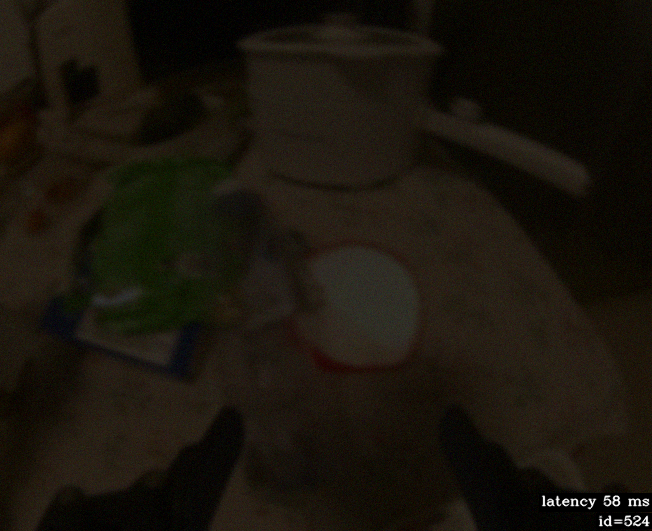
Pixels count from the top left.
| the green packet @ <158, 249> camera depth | 9.6 inches |
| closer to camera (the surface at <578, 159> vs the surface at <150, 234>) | the surface at <150, 234> |
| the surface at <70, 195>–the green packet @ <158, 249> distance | 15.1 inches |
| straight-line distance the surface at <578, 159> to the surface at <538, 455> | 15.2 inches |
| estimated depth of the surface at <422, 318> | 10.6 inches |
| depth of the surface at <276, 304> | 10.4 inches |
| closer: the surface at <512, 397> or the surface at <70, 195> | the surface at <512, 397> |
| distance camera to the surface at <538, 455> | 8.7 inches |
